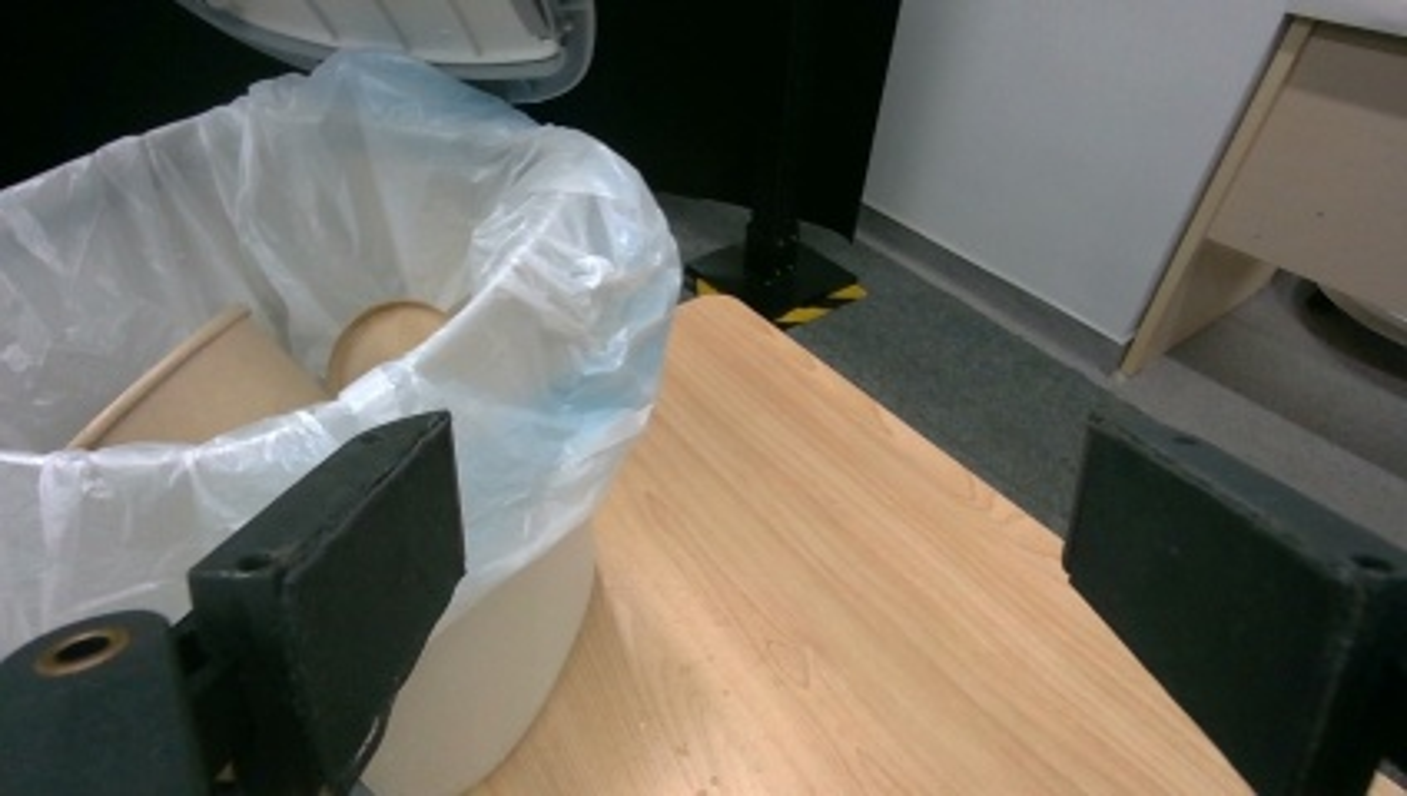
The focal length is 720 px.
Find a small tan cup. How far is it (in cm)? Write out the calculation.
Position in the image: (396, 323)
Edge pixels: (330, 362), (432, 306)
Span in pixels = √((432 − 330)² + (362 − 306)²) = 116 px
Physical span ≈ 4.3 cm
Depth = focal length × physical span ÷ span in pixels = 720 × 4.3 ÷ 116 = 26.7 cm
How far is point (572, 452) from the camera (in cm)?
24.1
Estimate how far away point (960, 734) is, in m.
0.348
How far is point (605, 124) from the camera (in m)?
1.570
